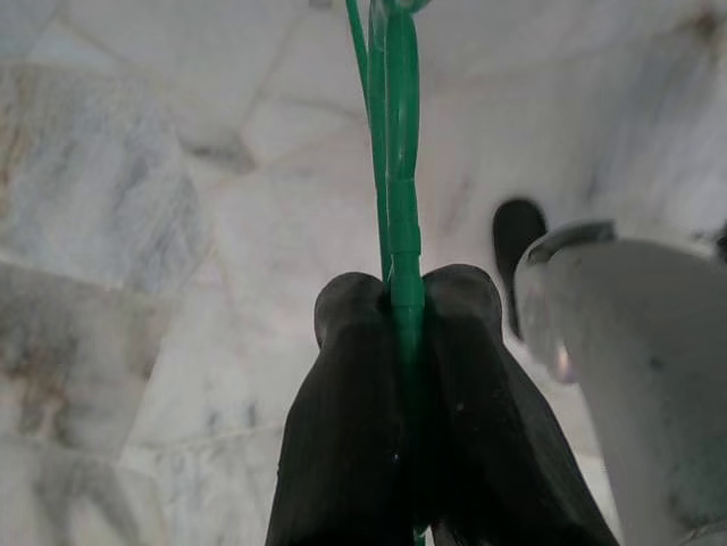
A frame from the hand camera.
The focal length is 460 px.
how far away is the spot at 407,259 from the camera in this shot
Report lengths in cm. 7.8 centimeters
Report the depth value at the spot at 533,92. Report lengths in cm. 56.3 centimeters
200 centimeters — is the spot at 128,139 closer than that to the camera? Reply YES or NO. YES
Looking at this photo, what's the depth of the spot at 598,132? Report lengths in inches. 22.1 inches
